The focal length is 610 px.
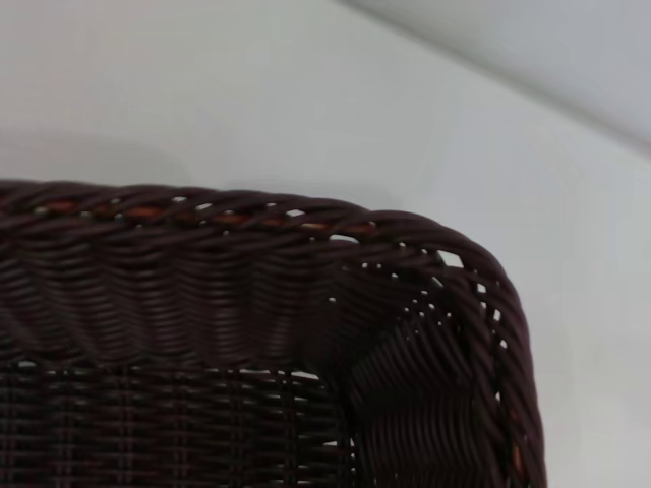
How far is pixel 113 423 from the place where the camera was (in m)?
0.249

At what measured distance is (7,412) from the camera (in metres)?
0.238

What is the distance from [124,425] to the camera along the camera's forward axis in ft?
0.820

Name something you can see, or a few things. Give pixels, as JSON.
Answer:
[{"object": "white table", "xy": [255, 92]}]

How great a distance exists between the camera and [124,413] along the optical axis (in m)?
0.252

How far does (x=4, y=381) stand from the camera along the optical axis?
0.241 metres
